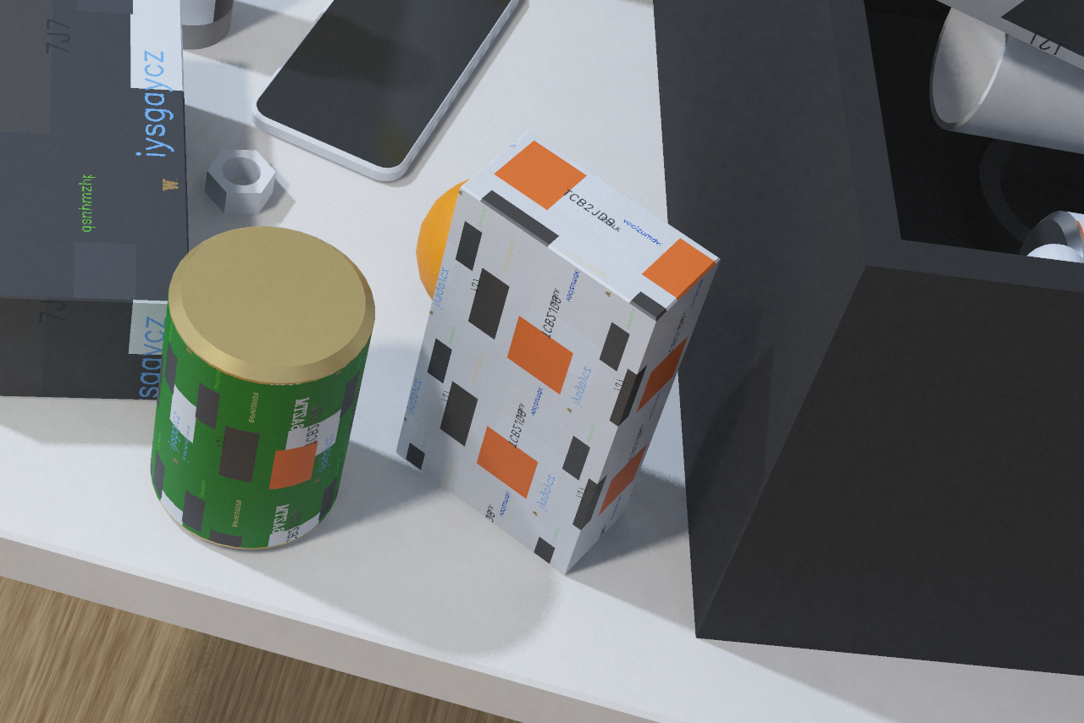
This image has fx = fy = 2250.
Between the can at [258, 384] and the spot at pixel [273, 81], the one that lies farther from the camera is the spot at pixel [273, 81].
The camera sees the spot at pixel [878, 547] at a depth of 83.2 centimetres.
A straight line from the nut at [244, 170] to the can at [258, 384] would be 22.2 centimetres long.
The nut at [244, 170] sits 98.2 centimetres from the camera.
By my estimate, the box at [550, 348] is 81.0 centimetres from the camera.
Between the box at [550, 348] and the spot at pixel [233, 308], the distance is 11.4 centimetres.
Of the pair the spot at pixel [420, 278] and the spot at pixel [905, 2], the one farther out is the spot at pixel [905, 2].
The distance from the camera to the spot at pixel [233, 308] is 79.4 centimetres.
